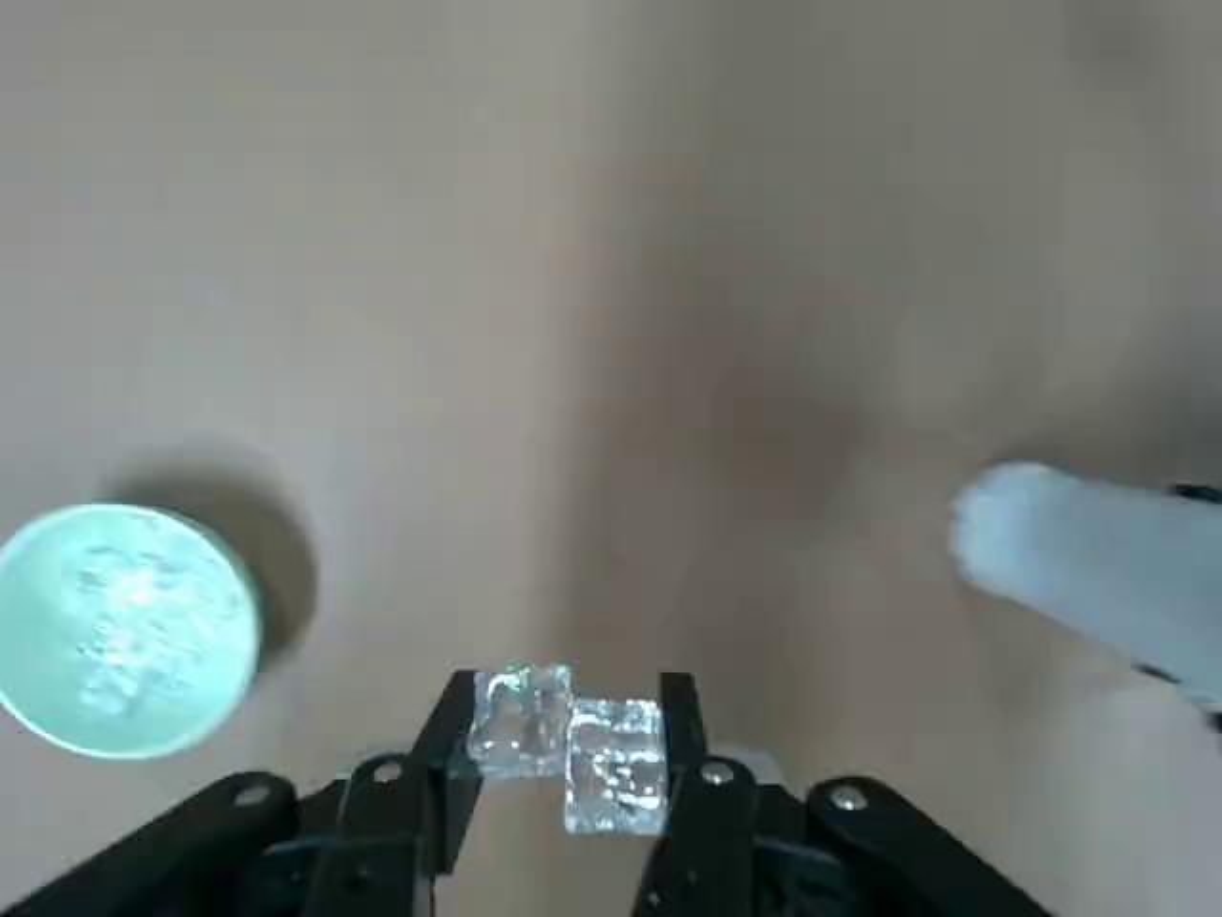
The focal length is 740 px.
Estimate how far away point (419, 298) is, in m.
0.421
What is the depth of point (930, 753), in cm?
48.5
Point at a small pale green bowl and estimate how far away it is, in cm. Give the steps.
Pixel: (128, 606)
Edges: (130, 507), (130, 757)
Apparent size = 757 − 507 = 250 px
Actual size ≈ 13.2 cm
Distance from the camera = focal length × actual size ÷ apparent size = 740 × 13.2 ÷ 250 = 39.1 cm
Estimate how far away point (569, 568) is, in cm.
44.8
